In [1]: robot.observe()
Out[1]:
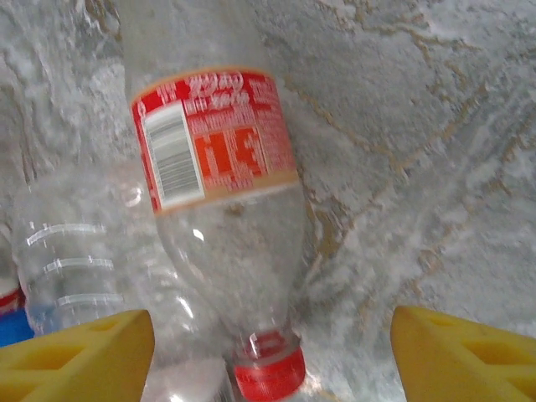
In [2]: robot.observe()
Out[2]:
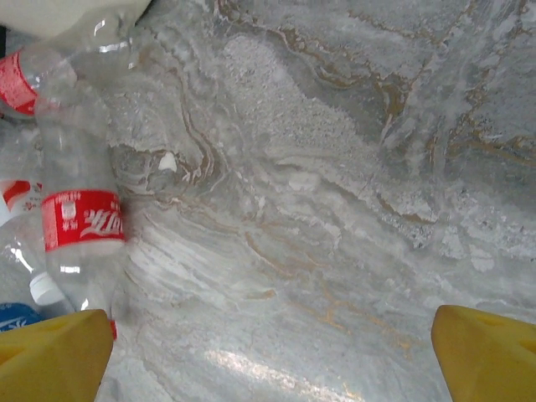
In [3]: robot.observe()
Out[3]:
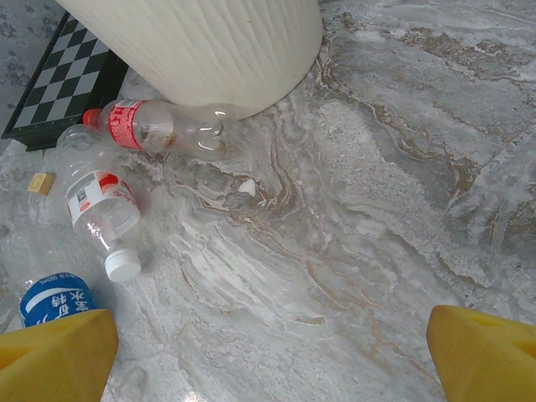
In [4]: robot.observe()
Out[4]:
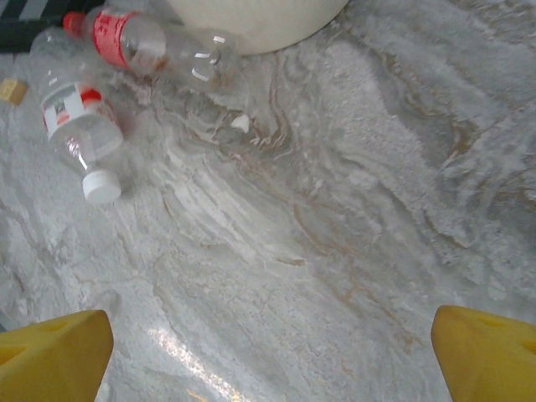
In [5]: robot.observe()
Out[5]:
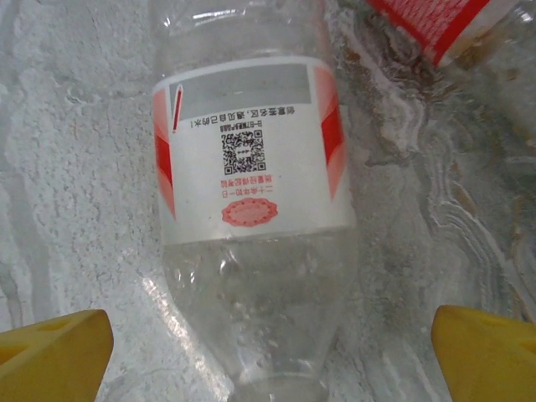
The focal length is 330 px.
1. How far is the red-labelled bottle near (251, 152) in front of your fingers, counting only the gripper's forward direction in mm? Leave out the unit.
14
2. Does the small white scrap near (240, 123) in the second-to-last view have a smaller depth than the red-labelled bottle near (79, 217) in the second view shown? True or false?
False
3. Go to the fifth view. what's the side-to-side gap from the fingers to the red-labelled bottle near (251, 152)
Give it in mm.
left 6
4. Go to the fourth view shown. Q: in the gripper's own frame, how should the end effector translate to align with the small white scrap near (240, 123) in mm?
left 29 / up 2
